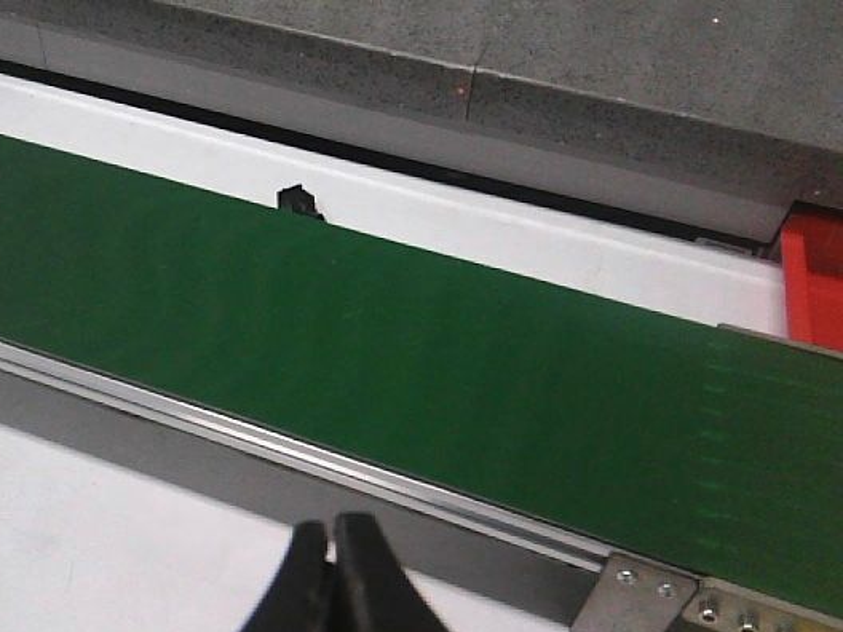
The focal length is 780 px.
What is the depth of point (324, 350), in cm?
37.4
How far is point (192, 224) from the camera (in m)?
0.438
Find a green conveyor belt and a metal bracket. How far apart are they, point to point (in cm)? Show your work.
Green conveyor belt: at (677, 439), depth ≈ 34.8 cm
Metal bracket: at (639, 597), depth ≈ 31.9 cm
Offset in the image plane ≈ 6.7 cm
Depth offset = 34.8 − 31.9 = 2.9 cm
Straight-line distance = √(offset in the image plane² + depth offset²) = √(6.7² + 2.9²) = 7.3 cm
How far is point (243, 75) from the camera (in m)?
0.593
